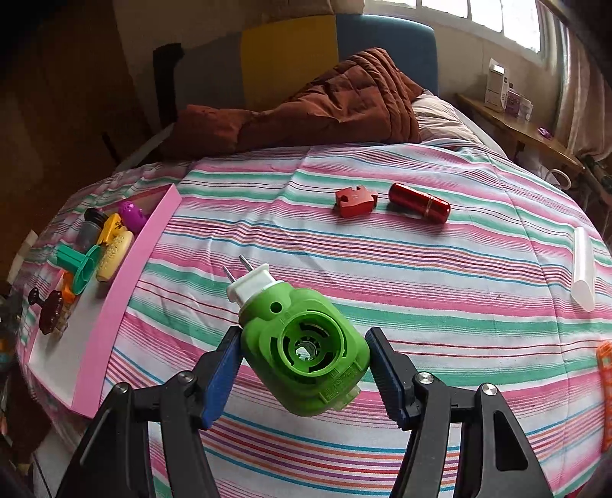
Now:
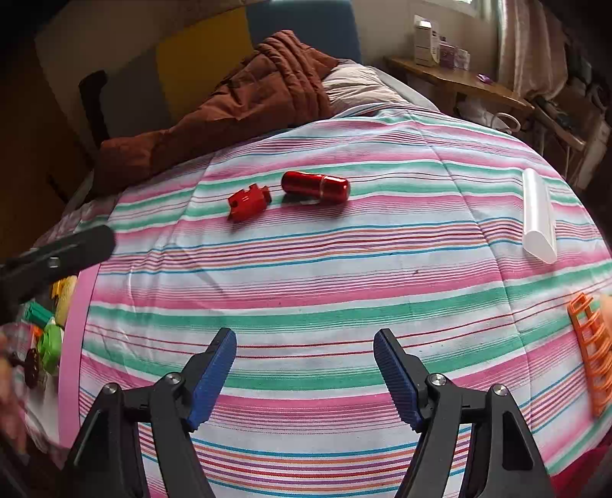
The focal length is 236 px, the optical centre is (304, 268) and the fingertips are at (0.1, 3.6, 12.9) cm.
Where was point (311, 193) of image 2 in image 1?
[415, 208]
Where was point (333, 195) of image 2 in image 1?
[437, 215]
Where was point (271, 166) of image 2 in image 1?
[372, 174]
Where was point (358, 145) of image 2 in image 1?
[449, 175]
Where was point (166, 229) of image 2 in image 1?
[258, 205]
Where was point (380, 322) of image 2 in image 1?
[473, 332]
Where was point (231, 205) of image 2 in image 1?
[340, 199]
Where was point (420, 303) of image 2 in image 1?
[501, 323]
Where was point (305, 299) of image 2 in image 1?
[414, 301]
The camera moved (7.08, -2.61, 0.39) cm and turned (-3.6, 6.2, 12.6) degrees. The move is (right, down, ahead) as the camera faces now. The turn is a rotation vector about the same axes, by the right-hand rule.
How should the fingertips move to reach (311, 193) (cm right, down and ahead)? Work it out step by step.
Same point in image 1: (415, 208)
Lens distortion: too large to triangulate
Depth ≈ 22.7 cm
Right of the camera ≈ 0.7 cm
Down from the camera ≈ -7.5 cm
Offset = (right, down, depth) − fingertips = (0.7, -7.5, 22.7) − (0.1, 3.6, 12.9) = (0.6, -11.1, 9.8) cm
Would closing now pinch that exact spot? no
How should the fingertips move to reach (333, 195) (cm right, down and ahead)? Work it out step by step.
Same point in image 1: (437, 215)
Lens distortion: too large to triangulate
Depth ≈ 22.0 cm
Right of the camera ≈ 2.8 cm
Down from the camera ≈ -7.1 cm
Offset = (right, down, depth) − fingertips = (2.8, -7.1, 22.0) − (0.1, 3.6, 12.9) = (2.7, -10.7, 9.1) cm
Would closing now pinch that exact spot? no
